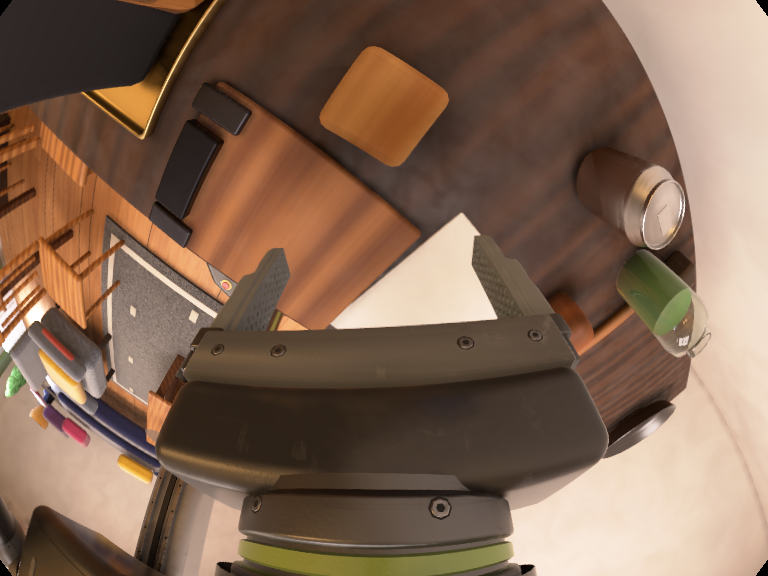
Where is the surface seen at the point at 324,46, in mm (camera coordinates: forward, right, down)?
(154, -44, -180)

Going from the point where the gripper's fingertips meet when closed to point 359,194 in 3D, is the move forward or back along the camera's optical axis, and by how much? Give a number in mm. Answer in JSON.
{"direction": "forward", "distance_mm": 54}

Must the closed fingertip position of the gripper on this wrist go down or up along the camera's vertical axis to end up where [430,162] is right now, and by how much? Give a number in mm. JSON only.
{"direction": "up", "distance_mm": 81}

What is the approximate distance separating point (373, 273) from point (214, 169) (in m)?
0.172

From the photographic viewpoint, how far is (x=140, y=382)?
1931mm

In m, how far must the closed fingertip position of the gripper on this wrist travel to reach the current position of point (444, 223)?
0.103

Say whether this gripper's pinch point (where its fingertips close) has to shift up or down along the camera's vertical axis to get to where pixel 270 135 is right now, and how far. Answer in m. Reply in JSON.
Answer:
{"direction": "up", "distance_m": 0.099}

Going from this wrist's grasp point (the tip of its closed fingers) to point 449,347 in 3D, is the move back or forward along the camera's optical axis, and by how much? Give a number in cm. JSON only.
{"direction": "back", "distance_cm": 9.2}

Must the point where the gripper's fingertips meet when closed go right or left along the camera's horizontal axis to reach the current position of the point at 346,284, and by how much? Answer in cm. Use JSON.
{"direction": "left", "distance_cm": 3.2}

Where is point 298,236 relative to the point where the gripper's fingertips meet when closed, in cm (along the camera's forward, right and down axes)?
(7.4, -7.1, -2.6)

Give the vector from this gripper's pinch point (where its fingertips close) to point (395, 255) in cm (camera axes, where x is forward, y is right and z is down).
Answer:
(8.6, 1.3, -0.9)

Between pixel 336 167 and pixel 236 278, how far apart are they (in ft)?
0.499

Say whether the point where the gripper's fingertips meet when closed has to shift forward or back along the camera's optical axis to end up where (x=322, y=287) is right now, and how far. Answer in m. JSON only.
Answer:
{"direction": "forward", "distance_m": 0.105}

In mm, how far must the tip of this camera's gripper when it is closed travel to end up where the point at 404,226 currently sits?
79

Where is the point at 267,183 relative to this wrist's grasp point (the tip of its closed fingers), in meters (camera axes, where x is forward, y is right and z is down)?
(0.046, -0.092, -0.066)

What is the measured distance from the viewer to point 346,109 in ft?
0.449

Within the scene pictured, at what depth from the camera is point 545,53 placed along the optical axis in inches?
5.80

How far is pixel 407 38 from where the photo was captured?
5.97 inches

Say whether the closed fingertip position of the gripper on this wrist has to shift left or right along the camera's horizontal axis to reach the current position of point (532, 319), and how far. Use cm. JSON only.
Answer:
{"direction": "right", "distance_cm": 4.7}

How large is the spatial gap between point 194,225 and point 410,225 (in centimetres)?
20.5
